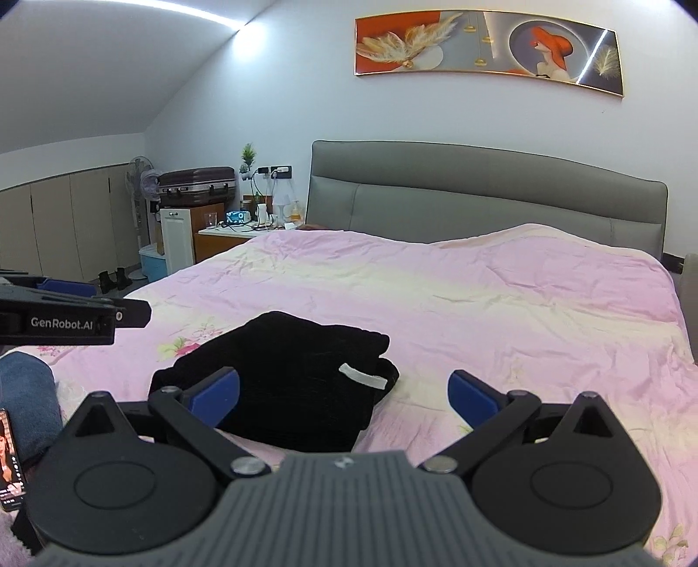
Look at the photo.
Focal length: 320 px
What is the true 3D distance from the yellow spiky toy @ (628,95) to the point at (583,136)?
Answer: I can't see the yellow spiky toy here.
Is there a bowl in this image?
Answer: no
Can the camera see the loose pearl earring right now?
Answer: no
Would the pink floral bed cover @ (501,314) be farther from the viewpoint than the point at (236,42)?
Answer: no
